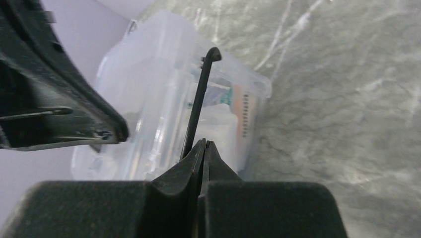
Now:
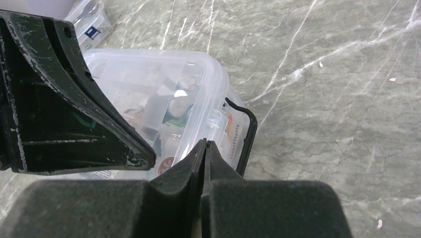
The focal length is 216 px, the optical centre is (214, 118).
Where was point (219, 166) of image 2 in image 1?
on the gripper
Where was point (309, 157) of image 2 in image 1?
[321, 120]
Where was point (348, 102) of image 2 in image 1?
[371, 33]
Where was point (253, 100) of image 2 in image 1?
[258, 67]
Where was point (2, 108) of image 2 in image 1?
out of view
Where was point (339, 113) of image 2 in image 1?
[359, 52]
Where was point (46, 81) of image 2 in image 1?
out of view
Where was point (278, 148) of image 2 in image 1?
[285, 116]
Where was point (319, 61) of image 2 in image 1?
out of view
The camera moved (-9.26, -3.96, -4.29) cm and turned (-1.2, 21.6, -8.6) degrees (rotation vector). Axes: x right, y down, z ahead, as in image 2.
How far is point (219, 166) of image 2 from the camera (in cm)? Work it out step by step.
In image 1: it moves with the camera, so can't triangulate
Depth by eye ~ 9.6 cm
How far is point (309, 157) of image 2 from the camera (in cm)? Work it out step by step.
In image 1: (321, 120)
Lens distortion: small
With the camera's turn undone = (321, 120) rotated by (1.2, -21.6, 8.6) degrees = (231, 124)
Shift in x = 231 - 309 = -78 px
Pixels from centre = 231 - 214 = 17 px
Depth = (focal length * move right - pixels from centre * move ahead) / shift = (216 * (-9.26) - 17 * (-4.29)) / (-78) = (-2000.16 - (-72.93)) / (-78) = -1927.23 / (-78) = 24.7 cm
